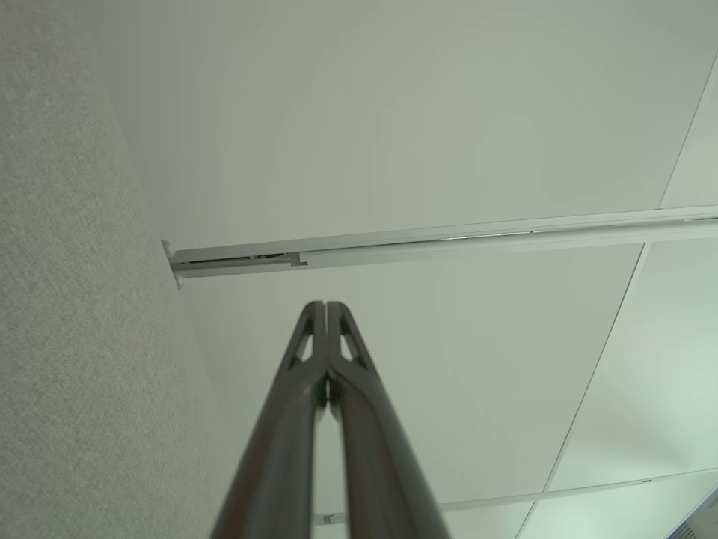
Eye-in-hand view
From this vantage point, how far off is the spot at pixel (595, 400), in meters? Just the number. 1.064
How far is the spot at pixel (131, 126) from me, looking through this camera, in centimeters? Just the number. 57.9
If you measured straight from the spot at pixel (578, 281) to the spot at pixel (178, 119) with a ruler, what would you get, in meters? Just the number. 0.883
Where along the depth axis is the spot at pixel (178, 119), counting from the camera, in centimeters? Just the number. 58.7
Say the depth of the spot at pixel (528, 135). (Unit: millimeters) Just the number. 688
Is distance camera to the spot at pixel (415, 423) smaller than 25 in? nope
